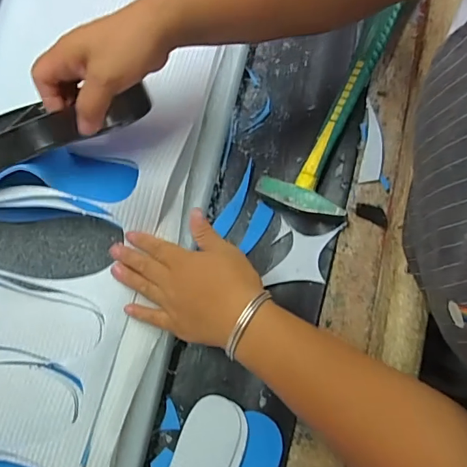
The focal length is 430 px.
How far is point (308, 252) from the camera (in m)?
0.457
